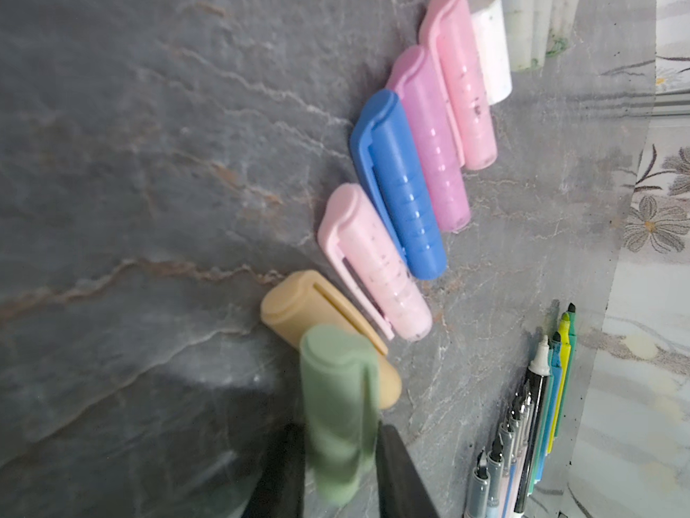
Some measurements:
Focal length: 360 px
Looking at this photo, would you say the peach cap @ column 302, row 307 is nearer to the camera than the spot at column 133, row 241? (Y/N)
N
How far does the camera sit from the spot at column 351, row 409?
8.4 centimetres
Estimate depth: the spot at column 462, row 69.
10.9 centimetres
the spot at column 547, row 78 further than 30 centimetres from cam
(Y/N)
N
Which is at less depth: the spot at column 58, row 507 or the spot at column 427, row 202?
The spot at column 58, row 507
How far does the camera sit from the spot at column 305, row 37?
7.7 centimetres
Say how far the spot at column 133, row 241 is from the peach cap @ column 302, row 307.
3.7 centimetres
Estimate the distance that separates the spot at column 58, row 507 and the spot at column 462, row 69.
13.6 centimetres
